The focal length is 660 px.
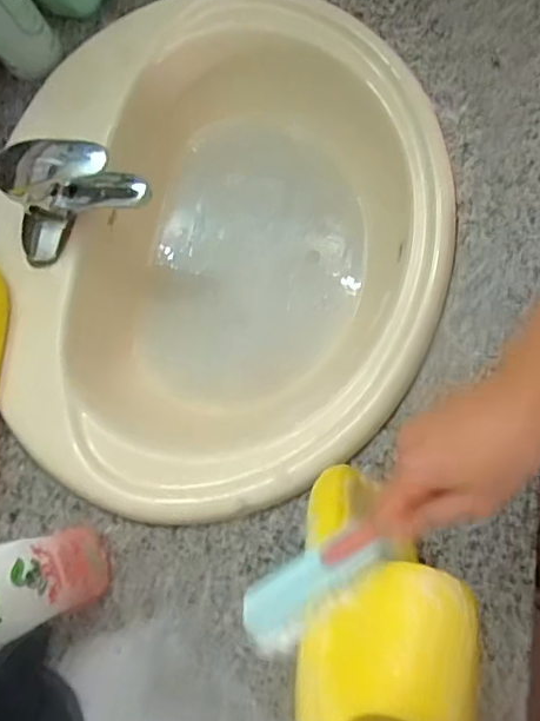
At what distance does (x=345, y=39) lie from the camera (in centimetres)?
64.4

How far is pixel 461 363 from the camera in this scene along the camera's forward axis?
0.588 meters

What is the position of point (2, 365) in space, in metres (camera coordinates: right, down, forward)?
(-0.239, 0.001, 0.636)

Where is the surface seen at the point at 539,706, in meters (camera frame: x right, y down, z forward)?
(0.527, 0.663, 1.315)

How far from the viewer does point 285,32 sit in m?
0.663

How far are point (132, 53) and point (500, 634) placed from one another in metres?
0.664

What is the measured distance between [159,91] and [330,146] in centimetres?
19.5

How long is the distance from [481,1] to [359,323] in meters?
0.363

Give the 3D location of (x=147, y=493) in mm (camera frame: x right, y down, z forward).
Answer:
(-102, 110, 601)

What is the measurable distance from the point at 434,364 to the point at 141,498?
0.281m

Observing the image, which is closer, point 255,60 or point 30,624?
point 30,624

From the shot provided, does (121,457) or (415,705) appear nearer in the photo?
(415,705)

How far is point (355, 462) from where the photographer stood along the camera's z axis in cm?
58.7

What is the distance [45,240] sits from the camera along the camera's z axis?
2.102ft

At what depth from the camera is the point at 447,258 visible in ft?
1.950

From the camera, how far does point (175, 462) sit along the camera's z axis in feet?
2.001

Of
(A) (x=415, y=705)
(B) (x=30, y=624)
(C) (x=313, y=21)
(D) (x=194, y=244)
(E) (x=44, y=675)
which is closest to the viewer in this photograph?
(A) (x=415, y=705)

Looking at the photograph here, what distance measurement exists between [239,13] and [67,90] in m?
0.209

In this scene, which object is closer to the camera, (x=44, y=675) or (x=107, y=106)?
(x=44, y=675)

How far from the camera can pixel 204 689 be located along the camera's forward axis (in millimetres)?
571

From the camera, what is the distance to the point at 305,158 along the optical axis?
706 millimetres

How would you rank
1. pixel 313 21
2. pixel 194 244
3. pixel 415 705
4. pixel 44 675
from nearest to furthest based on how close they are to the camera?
pixel 415 705 → pixel 44 675 → pixel 313 21 → pixel 194 244
